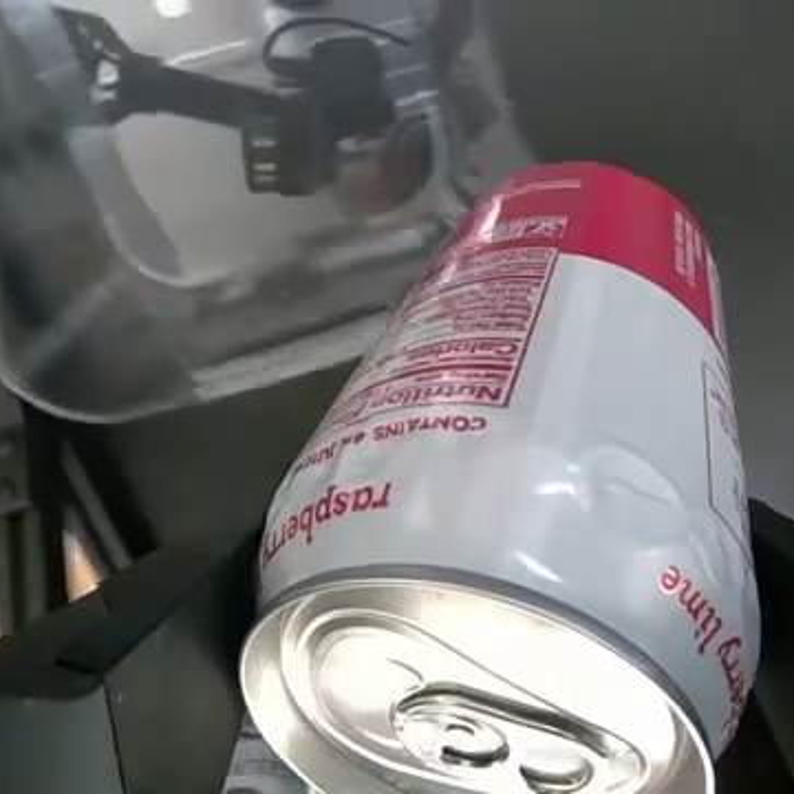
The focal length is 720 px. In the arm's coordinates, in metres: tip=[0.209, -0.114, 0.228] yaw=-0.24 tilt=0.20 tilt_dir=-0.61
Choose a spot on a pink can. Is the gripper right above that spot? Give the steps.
Pink can: pixel (521, 477)
Spot straight below the gripper: (494, 528)
Gap right in the image ≈ -0.006 m, ignoring height (the point only appears right of the landing spot because of the viewpoint)
Gap up in the image ≈ 0.026 m
Image right, in the arm's axes = (cos(yaw), sin(yaw)) = (cos(-0.24), sin(-0.24)) = (0.971, -0.238)
Image up, in the arm's axes = (-sin(yaw), cos(yaw)) = (0.238, 0.971)
Move = gap right × image right + gap up × image up = -0.006 × (0.971, -0.238) + 0.026 × (0.238, 0.971) = (0.000, 0.027) m
Goal = tip + move = (0.209, -0.114) + (0.000, 0.027) = (0.209, -0.087) m
Length of the move = √(0.000² + 0.027²) = 0.027 m
Lined up (within 0.02 m)? 0.027 ≥ 0.02, so no
